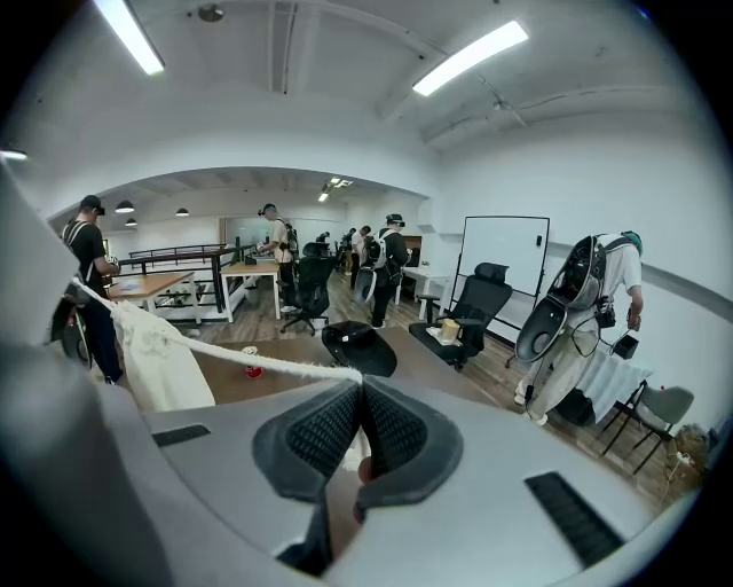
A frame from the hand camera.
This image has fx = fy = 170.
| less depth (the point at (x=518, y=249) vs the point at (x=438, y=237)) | The point at (x=518, y=249). |
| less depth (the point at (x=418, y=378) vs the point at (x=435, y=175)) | The point at (x=418, y=378). |
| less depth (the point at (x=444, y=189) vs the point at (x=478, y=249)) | The point at (x=478, y=249). |
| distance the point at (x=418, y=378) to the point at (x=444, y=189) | 3.3 meters. |
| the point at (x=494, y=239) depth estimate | 1.9 meters. |
